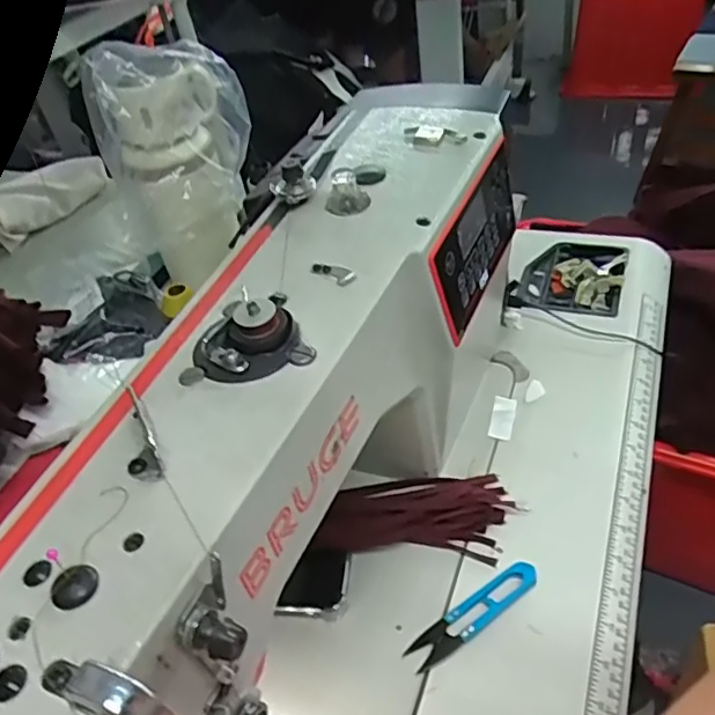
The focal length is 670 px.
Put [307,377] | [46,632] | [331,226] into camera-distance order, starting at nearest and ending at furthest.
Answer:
[46,632]
[307,377]
[331,226]

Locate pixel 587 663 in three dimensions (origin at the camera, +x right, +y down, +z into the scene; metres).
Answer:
(0.143, 0.191, 0.417)

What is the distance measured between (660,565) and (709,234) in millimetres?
551

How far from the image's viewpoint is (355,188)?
1.341 feet

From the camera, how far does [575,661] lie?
41.8 centimetres

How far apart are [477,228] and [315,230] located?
0.390 feet

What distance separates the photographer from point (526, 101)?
229.9 centimetres

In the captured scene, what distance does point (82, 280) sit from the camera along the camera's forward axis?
2.034ft

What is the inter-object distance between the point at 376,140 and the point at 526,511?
0.284 m

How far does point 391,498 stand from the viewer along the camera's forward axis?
0.497 m

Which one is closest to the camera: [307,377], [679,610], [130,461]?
[130,461]

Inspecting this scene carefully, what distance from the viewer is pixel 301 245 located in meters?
0.380

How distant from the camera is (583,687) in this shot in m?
0.408

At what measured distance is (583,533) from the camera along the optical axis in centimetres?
47.3

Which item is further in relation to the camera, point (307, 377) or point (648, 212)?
point (648, 212)

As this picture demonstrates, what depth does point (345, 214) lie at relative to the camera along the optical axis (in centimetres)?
40.2

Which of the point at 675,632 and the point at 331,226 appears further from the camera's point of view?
the point at 675,632

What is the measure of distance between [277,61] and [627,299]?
1.258 metres

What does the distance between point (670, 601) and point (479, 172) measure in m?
1.037

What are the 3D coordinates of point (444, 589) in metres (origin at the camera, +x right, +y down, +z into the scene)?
(0.060, 0.160, 0.461)

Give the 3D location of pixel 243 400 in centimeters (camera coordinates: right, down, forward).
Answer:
(-5.2, 2.0, 30.5)

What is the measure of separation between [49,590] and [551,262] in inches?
22.98
